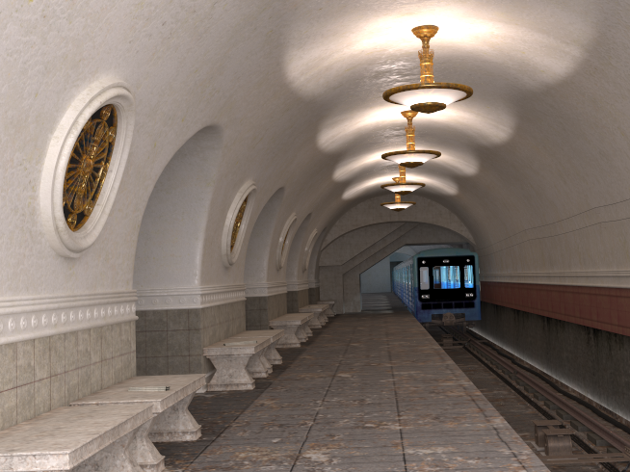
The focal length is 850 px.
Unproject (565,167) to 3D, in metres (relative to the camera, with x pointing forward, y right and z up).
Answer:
(12.92, 3.87, 1.06)

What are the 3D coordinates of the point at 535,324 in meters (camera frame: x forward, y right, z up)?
(19.55, 5.11, -2.05)

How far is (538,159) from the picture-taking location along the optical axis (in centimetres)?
1400

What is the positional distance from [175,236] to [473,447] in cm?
508

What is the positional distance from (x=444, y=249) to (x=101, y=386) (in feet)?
73.2

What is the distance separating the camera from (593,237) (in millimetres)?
13192

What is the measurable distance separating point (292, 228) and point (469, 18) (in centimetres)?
970

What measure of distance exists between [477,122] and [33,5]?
10.7 m

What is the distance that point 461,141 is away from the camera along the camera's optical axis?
16.3m

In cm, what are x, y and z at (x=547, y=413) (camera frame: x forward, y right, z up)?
(1376, 379, -290)

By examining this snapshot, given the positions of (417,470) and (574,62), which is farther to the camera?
(574,62)

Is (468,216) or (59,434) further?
(468,216)

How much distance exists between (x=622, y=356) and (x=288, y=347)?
627 cm

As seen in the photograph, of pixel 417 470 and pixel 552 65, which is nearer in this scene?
pixel 417 470

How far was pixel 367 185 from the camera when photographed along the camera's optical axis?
24.3m

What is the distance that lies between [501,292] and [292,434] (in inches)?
706

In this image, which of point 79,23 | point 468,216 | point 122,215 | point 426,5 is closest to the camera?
point 79,23

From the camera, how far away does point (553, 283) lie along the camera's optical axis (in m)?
16.6

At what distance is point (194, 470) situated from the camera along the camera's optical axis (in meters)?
5.92

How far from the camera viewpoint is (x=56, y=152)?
5.24 m

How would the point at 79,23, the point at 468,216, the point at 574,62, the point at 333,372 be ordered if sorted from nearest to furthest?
1. the point at 79,23
2. the point at 574,62
3. the point at 333,372
4. the point at 468,216

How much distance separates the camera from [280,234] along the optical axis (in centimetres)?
1722

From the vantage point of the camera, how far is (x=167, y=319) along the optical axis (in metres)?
10.2
